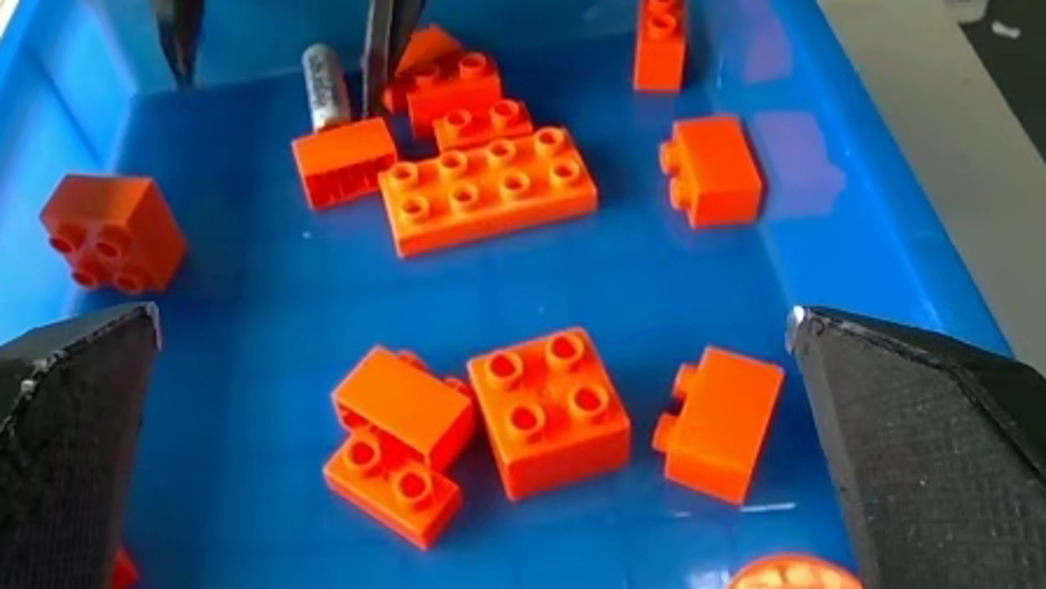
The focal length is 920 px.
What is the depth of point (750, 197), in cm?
25.2
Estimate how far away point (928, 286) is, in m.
0.174
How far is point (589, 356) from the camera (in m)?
0.218
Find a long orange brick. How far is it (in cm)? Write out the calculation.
Location: (463, 197)
Edges: (389, 213), (584, 167)
Size in the image = √((584 − 389)² + (213 − 167)²) = 200 px
Actual size ≈ 5.8 cm
Depth = focal length × actual size / size in the image = 920 × 5.8 / 200 = 26.7 cm
